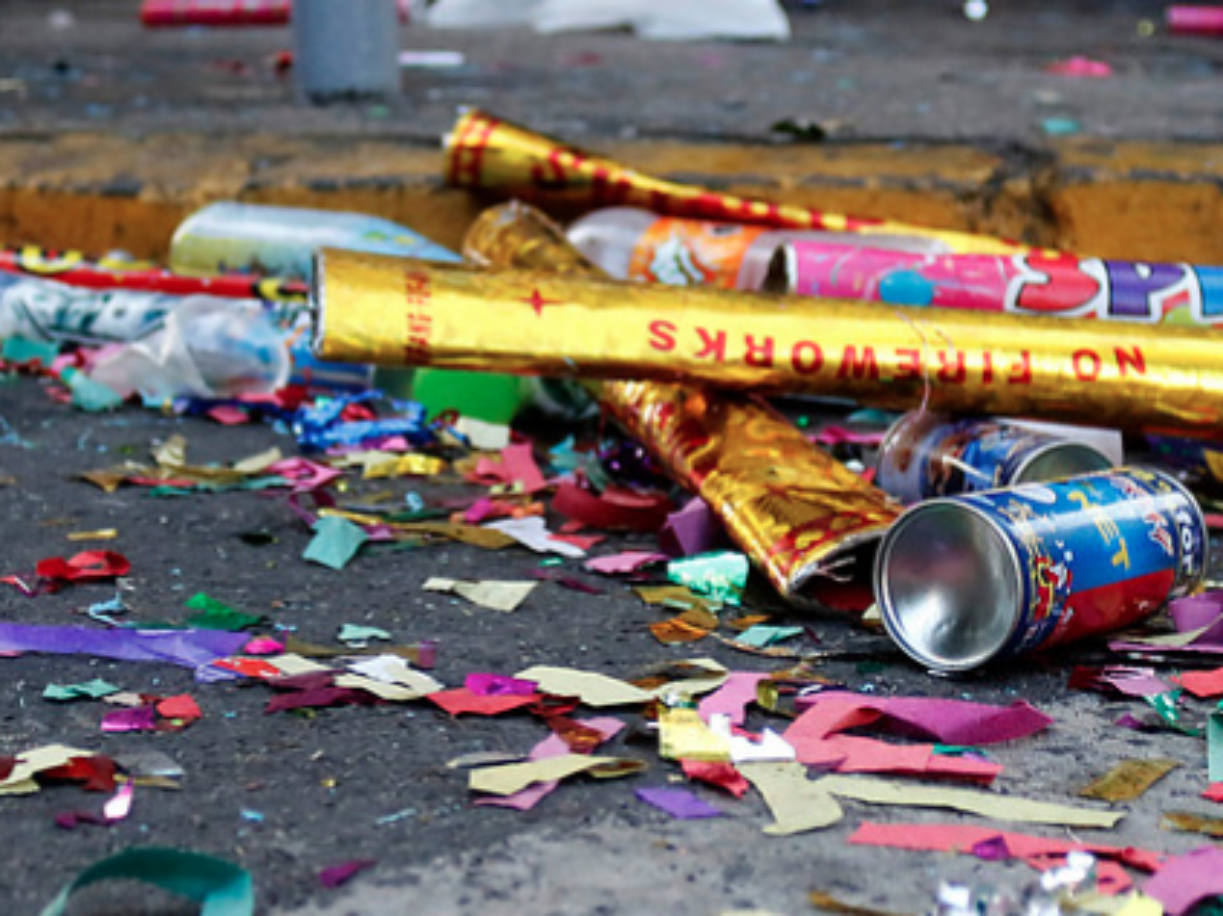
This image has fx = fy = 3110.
Operator: So how far away from us is the party popper casing at (721,443) in this picture?
[A] 1.904 m
[B] 4.125 m
[C] 0.879 m
Robot: C
Operator: Find the distance between the cardboard firework tube at (623,186) and the camera.
[A] 1.553 m
[B] 1.083 m
[C] 2.227 m
[D] 3.193 m
Robot: B
Operator: Based on this photo, what's the distance between the party popper casing at (721,443) and the cardboard firework tube at (623,186)?
[A] 0.421 m
[B] 0.239 m
Robot: B
